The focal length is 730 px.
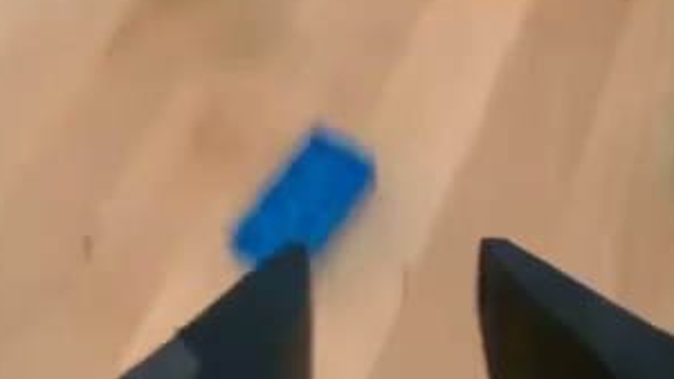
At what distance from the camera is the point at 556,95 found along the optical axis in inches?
13.13

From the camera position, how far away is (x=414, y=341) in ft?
0.962

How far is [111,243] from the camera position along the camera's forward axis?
0.315 m

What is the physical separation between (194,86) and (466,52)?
0.131 meters

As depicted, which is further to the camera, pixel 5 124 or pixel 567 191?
pixel 5 124

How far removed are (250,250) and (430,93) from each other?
4.40 inches

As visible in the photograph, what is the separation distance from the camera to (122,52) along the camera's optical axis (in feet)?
1.163

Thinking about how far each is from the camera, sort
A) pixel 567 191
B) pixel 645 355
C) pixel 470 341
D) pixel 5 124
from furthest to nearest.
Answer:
1. pixel 5 124
2. pixel 567 191
3. pixel 470 341
4. pixel 645 355

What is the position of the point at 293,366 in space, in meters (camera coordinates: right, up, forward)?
(-0.005, -0.019, 0.082)

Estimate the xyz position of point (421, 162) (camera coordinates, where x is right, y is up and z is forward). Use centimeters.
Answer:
(3.7, 1.2, 32.3)

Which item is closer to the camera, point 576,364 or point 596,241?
point 576,364

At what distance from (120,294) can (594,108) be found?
22.4 centimetres

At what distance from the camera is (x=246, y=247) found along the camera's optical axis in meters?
0.300

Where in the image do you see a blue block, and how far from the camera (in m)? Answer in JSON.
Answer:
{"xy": [302, 191], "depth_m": 0.301}

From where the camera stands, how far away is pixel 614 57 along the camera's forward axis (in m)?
0.341

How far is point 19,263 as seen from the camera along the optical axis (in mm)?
314

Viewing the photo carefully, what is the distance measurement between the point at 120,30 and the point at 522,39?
198mm

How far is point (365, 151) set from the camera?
1.073 ft
